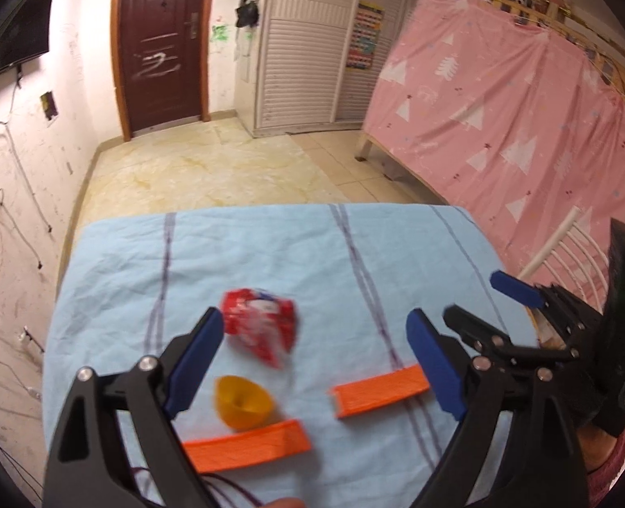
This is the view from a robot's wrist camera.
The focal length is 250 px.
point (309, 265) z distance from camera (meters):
0.25
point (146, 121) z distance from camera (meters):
1.78
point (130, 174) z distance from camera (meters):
1.46
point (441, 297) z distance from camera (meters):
0.25
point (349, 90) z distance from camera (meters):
1.99
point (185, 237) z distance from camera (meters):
0.25
